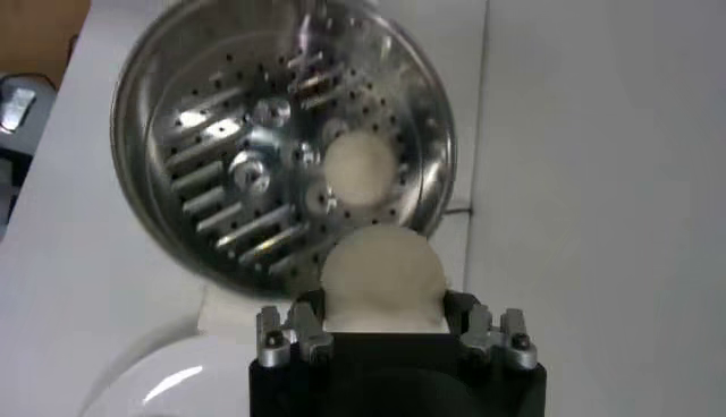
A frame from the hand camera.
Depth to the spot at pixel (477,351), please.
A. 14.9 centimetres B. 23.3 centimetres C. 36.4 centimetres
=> A.
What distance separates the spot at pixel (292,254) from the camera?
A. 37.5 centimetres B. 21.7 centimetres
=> A.
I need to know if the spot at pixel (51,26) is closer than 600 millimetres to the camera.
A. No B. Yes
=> A.
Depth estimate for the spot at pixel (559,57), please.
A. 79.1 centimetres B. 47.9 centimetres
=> B.
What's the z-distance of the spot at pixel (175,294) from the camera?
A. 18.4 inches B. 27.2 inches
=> A.
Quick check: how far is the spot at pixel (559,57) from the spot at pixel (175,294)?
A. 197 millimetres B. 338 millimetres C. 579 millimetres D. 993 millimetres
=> C.
